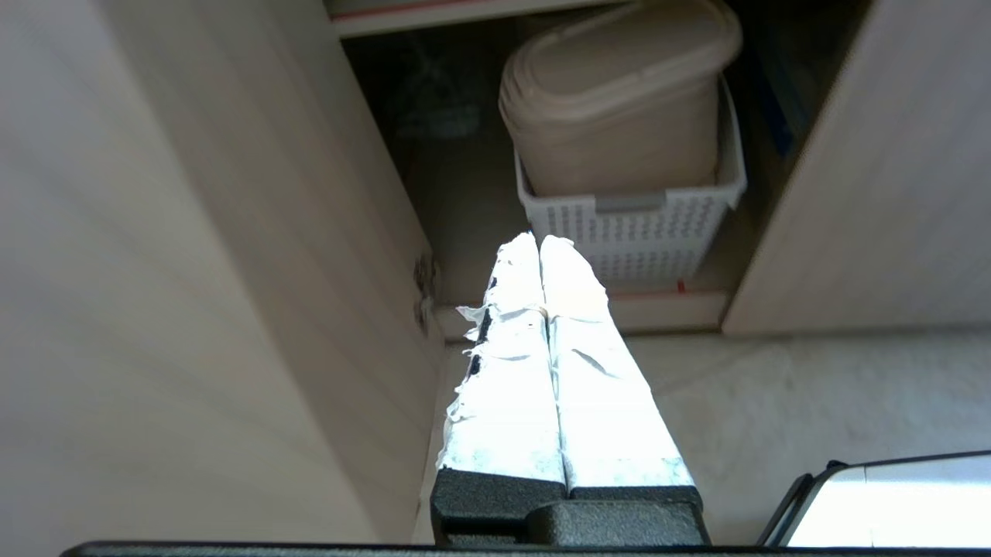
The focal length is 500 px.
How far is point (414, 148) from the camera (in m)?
1.009
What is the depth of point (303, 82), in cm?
40.4
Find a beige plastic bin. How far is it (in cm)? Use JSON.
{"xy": [610, 90], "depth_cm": 49.6}
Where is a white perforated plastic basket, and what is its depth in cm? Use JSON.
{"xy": [641, 234], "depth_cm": 64.1}
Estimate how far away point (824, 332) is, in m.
0.736
